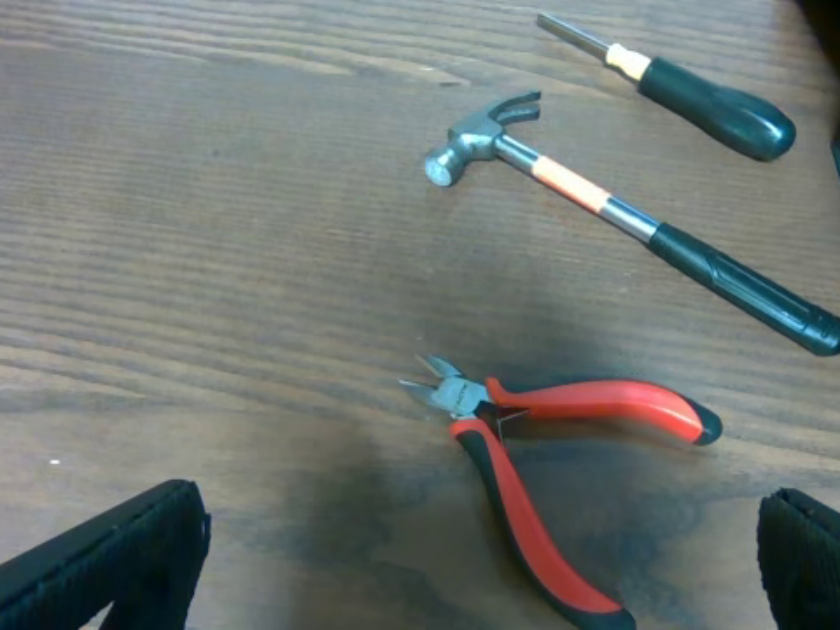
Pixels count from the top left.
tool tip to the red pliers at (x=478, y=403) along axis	0.090 m
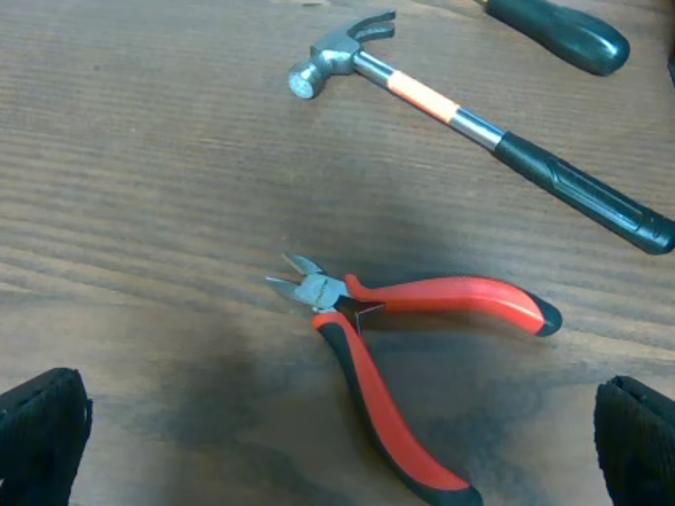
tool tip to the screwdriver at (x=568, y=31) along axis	0.204 m
